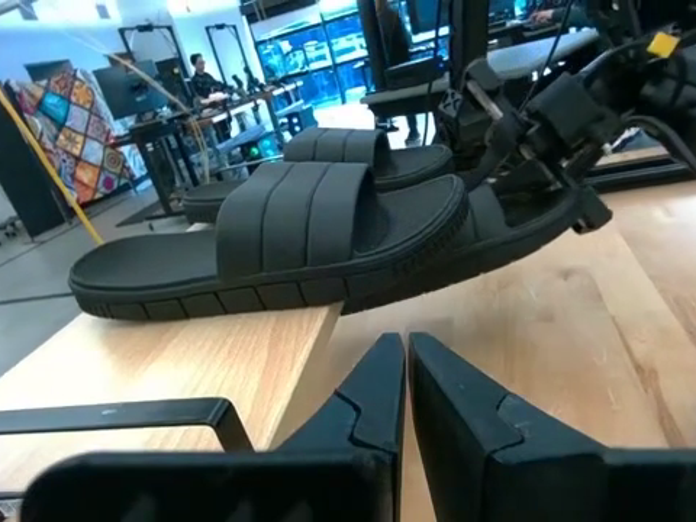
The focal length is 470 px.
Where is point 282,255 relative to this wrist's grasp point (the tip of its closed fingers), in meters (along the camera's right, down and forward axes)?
(-0.047, -0.023, 0.144)

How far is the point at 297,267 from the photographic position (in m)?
0.252

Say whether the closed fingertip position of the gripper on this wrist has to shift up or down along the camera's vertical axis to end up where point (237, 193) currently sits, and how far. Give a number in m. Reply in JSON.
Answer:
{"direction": "up", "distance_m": 0.060}

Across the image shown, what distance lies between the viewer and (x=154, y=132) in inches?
169.71

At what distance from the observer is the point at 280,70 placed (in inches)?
186.77

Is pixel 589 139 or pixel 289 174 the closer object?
pixel 289 174

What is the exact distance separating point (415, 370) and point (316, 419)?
0.028 metres

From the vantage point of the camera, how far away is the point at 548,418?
0.065 m

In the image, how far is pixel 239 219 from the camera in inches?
10.29

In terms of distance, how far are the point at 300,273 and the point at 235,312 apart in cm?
5.0

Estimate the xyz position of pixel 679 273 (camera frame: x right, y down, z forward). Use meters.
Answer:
(0.324, 0.012, 0.449)

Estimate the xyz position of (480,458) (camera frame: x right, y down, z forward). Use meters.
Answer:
(0.017, 0.025, 0.058)

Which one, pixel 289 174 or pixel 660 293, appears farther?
pixel 660 293

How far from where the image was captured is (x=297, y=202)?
266 mm

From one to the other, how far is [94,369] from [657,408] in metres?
0.362

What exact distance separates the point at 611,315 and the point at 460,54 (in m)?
0.364

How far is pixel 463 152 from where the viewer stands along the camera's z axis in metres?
0.656

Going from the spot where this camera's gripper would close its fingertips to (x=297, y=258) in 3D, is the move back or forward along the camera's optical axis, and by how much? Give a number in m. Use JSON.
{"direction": "forward", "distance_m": 0.143}

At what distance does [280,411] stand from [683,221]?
0.556 metres

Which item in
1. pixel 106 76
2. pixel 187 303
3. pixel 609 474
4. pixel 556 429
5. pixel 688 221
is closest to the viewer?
pixel 609 474

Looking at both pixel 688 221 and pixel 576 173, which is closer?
pixel 576 173

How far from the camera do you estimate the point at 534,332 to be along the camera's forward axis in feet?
1.407

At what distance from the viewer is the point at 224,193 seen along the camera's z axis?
1.455 ft

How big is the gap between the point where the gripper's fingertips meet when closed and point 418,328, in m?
0.385

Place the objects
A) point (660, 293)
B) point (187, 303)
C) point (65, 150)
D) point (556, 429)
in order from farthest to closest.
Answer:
point (65, 150) → point (660, 293) → point (187, 303) → point (556, 429)

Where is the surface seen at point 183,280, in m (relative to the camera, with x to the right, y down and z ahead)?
(-0.094, 0.011, 0.271)

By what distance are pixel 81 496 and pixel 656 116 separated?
1.434 feet
